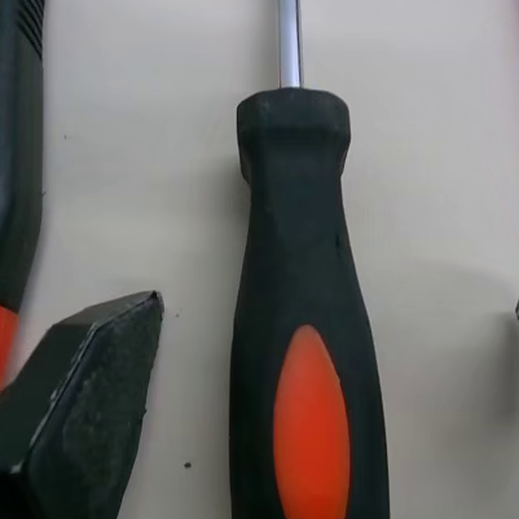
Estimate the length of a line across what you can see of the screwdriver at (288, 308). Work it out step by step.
True size ≈ 2.3 cm
Edge pixels: (236, 311), (364, 306)
Size in pixels = √((364 − 236)² + (311 − 306)²) = 128 px
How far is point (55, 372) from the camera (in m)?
0.062
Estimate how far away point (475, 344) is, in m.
0.103
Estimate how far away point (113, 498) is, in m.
0.073
